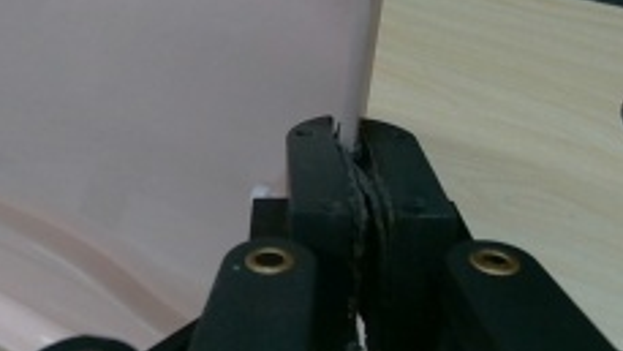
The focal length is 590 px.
1. nearer the camera? the spot at <428, 327> or the spot at <572, 137>
Answer in a sentence.
The spot at <428, 327> sits closer.
2. How far from the spot at <428, 327> is the spot at <572, 137> in mm? Tell me briefly.
Close to 308 millimetres.
3. For this image, determine the depth of the spot at <417, 99>. In mm, please. Answer in a sentence.
I'd say 378 millimetres.
4. Please tell me the depth of the spot at <417, 4> as seen from the camera. In mm, please. Answer in a sentence.
The depth is 422 millimetres.
5. distance camera the spot at <289, 278>
In mm, please. Answer in a sentence.
I'd estimate 68 millimetres.
6. Does the spot at <559, 251> lie farther from the camera than the spot at <567, 69>?
No.
7. how far apart the spot at <417, 99> and the spot at <289, 278>
In mm, please. Tell me briefly.
About 324 millimetres, straight-line.
8. I want to know how far the spot at <559, 251> is from the spot at <567, 69>. In mm, please. Tell me briefly.
Around 127 millimetres.
